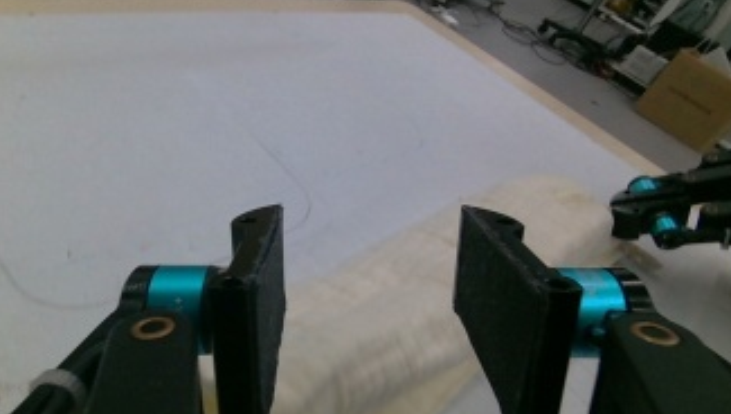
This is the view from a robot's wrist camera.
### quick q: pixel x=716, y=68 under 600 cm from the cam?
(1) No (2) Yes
2

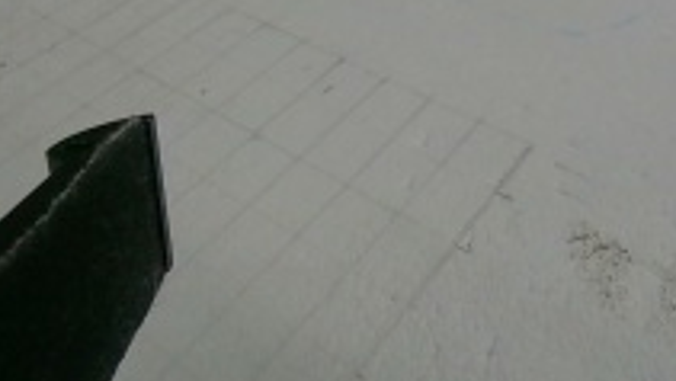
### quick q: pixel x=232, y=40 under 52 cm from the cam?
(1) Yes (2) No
1

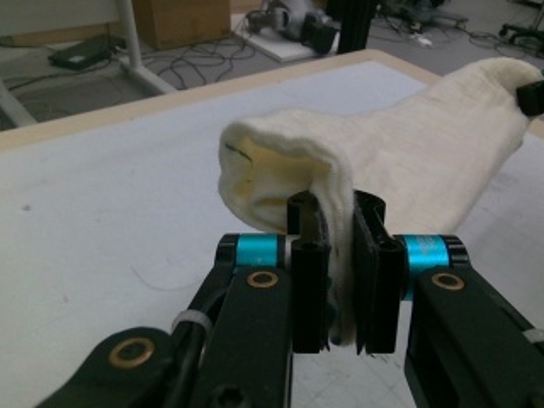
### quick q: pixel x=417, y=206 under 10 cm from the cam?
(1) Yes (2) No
2

